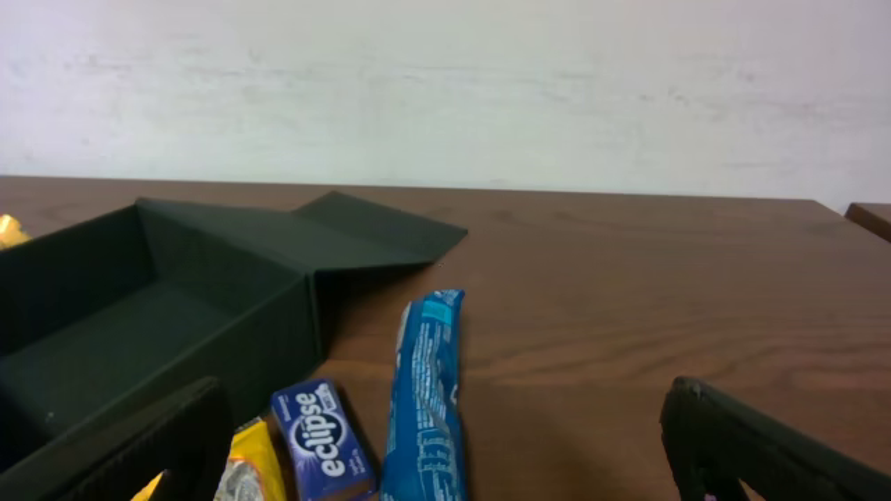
Input: If we only count the gripper's forward direction, how far is the blue packet located at x=425, y=446 from the fingertips in centimeters? Roughly is fine.
Output: around 10 centimetres
Input: how much do we shift the wrist sideways to center the fingers on the blue packet located at x=425, y=446
Report lengths in centimeters. Roughly is fine.
Output: 1 centimetre left
Input: What vertical offset, in the gripper frame, lies between the blue packet located at x=425, y=446 and the gripper's approach axis in centimeters? Roughly is fine.
Output: 12 centimetres down
